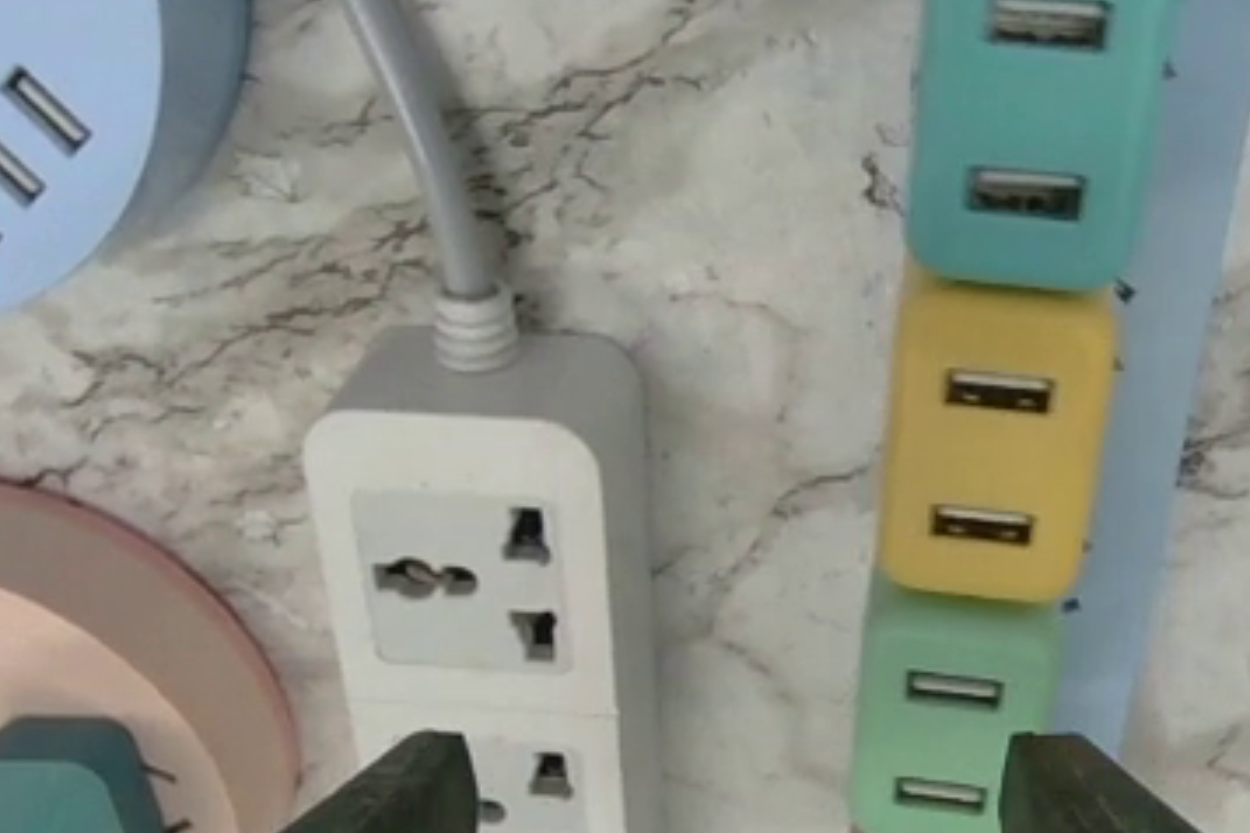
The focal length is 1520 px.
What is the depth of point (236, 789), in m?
0.283
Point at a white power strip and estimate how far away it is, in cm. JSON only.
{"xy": [477, 470], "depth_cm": 23.7}
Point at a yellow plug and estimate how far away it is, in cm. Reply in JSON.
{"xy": [1003, 348], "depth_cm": 17.3}
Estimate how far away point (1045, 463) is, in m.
0.180
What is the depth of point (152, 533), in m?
0.286
